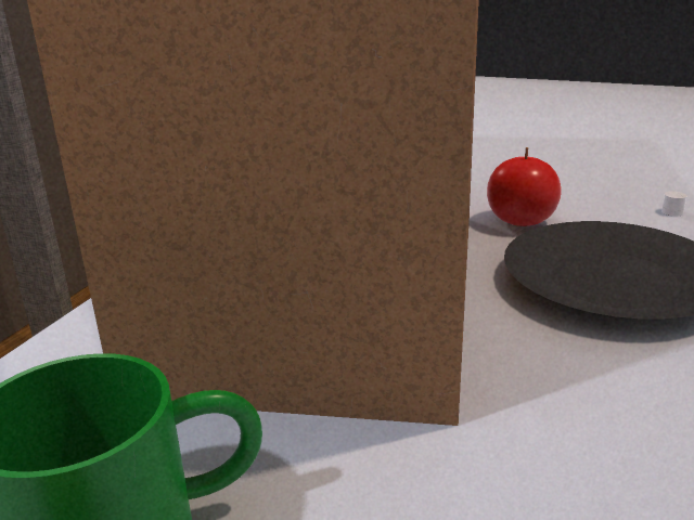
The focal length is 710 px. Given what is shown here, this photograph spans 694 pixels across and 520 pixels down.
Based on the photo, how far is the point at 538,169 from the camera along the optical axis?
60.1 centimetres

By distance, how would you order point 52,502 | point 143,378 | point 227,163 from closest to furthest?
point 52,502 → point 143,378 → point 227,163

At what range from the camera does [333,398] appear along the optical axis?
15.38 inches

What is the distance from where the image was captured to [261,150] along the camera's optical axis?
0.335 m

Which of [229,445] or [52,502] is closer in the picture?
[52,502]

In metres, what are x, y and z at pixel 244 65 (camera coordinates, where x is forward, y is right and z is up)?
(0.319, -0.046, 0.087)

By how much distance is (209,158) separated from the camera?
1.122ft

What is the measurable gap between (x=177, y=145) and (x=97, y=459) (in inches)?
5.97

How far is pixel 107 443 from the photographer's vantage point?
13.44 inches

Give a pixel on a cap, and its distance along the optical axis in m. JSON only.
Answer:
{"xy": [673, 204], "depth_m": 0.637}

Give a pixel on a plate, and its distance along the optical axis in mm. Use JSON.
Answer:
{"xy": [621, 270], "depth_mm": 537}

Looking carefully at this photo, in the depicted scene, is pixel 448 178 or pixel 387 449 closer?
pixel 448 178

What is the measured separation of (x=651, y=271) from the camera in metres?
0.534

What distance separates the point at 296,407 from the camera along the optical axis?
398mm

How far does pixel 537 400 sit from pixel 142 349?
225 millimetres

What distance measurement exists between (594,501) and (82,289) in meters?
2.245

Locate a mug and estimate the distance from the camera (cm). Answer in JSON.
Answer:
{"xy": [88, 426], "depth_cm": 33.5}

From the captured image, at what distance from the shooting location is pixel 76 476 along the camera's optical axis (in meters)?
0.256

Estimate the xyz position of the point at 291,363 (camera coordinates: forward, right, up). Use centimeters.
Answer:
(38.5, -3.0, -5.6)

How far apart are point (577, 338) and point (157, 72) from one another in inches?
12.00
